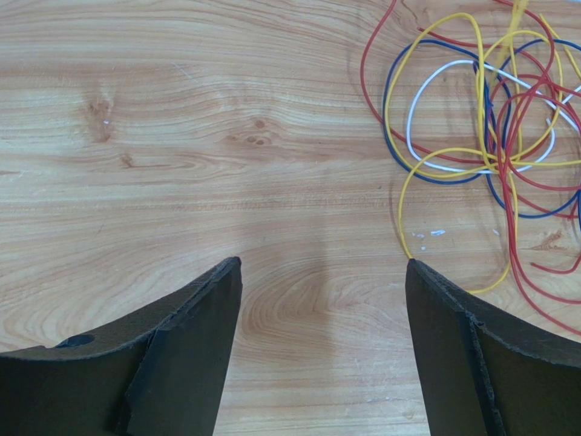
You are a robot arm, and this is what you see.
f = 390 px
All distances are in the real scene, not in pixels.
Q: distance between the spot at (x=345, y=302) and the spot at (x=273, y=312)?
4.2 centimetres
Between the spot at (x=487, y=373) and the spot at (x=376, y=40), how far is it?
23.2 centimetres
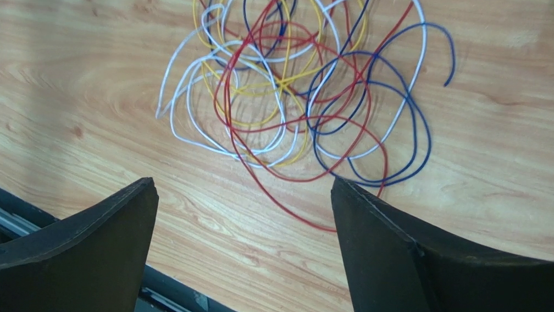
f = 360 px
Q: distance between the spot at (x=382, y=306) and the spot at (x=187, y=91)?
30.1 centimetres
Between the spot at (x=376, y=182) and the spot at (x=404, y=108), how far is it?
6.4 centimetres
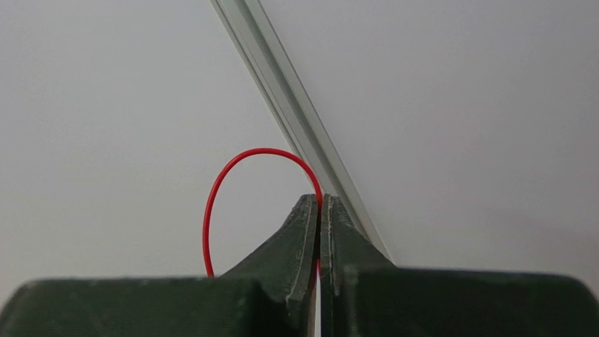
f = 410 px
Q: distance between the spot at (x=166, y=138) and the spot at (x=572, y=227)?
33.6 centimetres
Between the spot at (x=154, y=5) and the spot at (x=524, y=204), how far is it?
34.0 centimetres
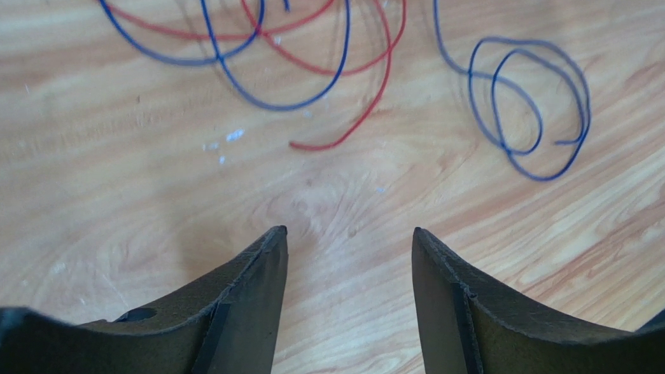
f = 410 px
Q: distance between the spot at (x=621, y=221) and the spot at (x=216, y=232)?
27.1 centimetres
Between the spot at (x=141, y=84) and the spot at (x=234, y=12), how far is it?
5.8 centimetres
